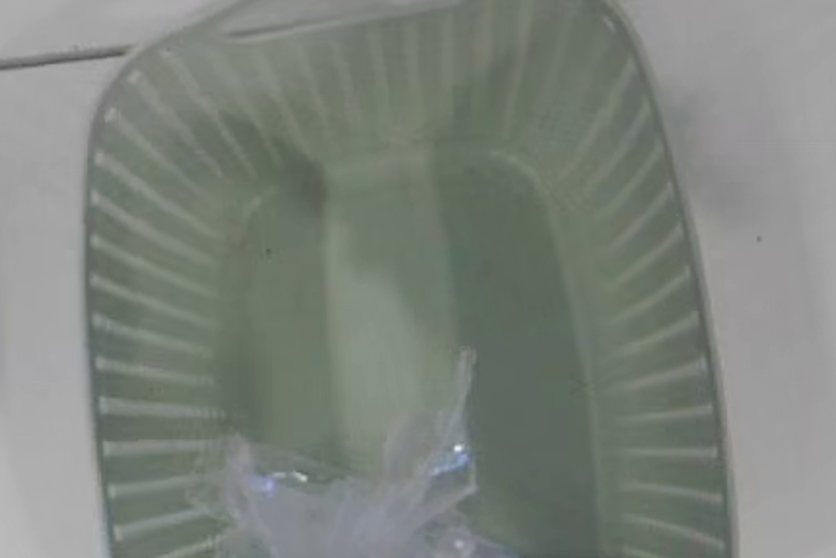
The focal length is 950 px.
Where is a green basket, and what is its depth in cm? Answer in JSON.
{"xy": [358, 179], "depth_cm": 33.1}
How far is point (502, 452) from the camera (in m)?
0.320
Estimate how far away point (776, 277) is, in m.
0.313
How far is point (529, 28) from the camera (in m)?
0.261
